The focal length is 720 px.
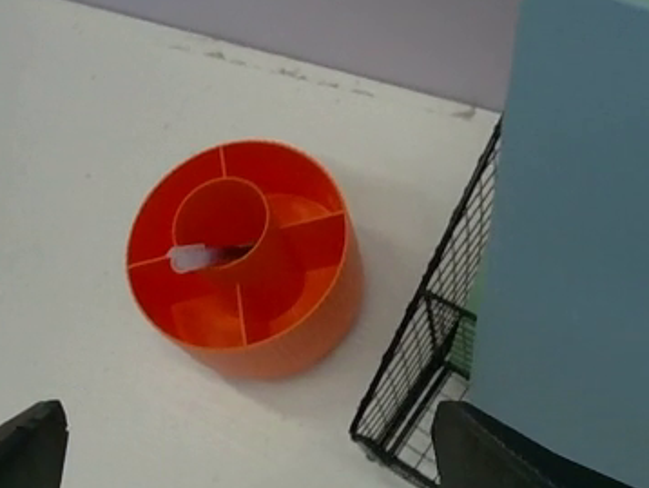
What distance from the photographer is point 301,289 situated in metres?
0.500

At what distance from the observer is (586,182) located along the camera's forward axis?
218mm

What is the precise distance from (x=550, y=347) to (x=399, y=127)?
0.996 ft

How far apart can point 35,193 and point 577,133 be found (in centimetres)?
53.3

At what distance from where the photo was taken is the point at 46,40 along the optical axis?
2.312ft

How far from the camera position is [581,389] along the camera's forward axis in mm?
315

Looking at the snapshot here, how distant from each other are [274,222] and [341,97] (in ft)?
0.670

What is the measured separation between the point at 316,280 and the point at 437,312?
14.7 centimetres

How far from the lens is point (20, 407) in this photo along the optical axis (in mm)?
534

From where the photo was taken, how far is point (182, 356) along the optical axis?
1.718 feet

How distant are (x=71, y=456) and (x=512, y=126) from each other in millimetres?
425

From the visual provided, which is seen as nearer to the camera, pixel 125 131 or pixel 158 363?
pixel 158 363

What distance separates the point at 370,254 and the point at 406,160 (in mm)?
82

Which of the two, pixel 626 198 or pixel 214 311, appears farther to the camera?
pixel 214 311

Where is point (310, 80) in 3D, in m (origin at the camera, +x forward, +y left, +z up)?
(0.612, 0.013, 0.135)

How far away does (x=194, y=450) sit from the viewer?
491 mm

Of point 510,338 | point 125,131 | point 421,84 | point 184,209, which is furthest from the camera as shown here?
point 125,131

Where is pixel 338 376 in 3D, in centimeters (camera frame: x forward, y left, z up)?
(49.5, -0.9, -9.3)

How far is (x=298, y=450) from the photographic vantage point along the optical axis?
18.79 inches

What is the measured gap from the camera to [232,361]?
0.440 meters

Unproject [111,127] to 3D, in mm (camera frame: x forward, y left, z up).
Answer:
(637, 192, 104)

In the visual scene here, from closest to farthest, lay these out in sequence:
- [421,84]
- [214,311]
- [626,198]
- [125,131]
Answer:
[626,198] < [214,311] < [421,84] < [125,131]

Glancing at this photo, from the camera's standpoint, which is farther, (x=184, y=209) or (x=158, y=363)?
(x=158, y=363)
